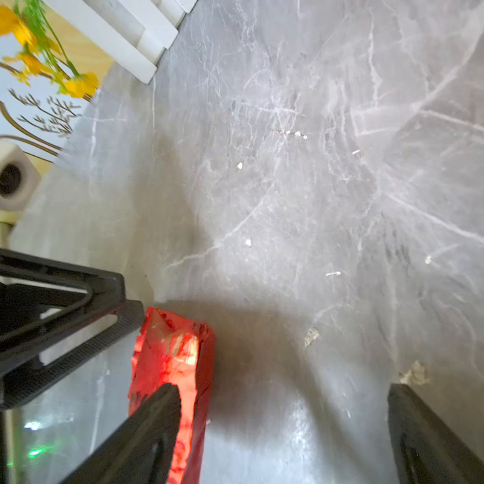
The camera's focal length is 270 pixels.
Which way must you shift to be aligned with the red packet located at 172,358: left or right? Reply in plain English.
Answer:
Relative to my fingers, the red packet located at 172,358 is on my left.
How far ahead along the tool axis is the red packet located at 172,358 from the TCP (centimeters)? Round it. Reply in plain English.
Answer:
To be level with the red packet located at 172,358, the gripper must still advance 3 cm.
